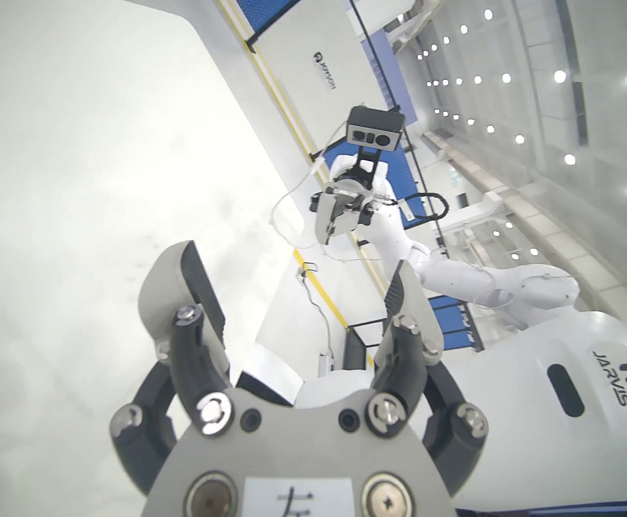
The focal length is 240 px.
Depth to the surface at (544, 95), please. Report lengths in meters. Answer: Maybe 3.845m.
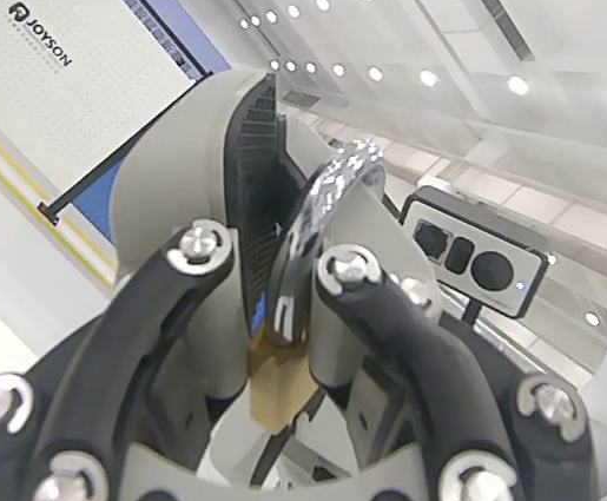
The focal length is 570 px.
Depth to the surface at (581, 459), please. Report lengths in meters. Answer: Maybe 0.076m.
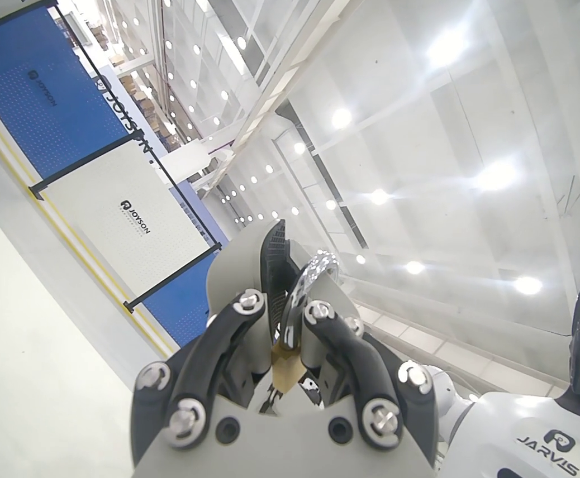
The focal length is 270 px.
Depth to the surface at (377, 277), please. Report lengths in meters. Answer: Maybe 7.055m.
